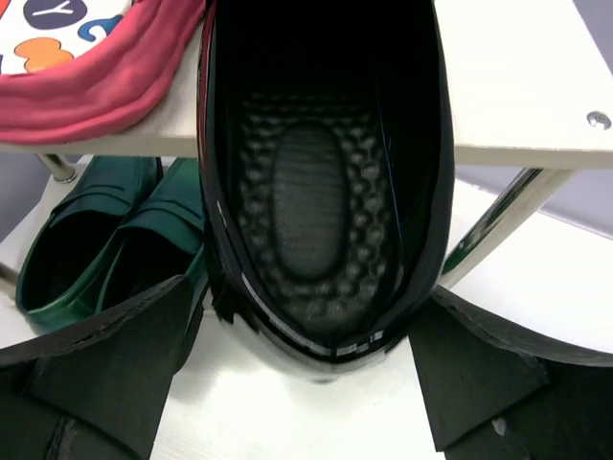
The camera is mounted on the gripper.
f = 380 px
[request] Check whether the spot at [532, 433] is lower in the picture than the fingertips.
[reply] Yes.
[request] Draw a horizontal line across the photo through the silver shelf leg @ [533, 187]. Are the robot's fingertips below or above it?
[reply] Below.
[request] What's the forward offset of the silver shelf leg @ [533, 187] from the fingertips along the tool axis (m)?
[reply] Roughly 0.089 m.
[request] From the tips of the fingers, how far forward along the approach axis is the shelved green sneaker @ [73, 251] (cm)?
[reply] Roughly 14.3 cm.
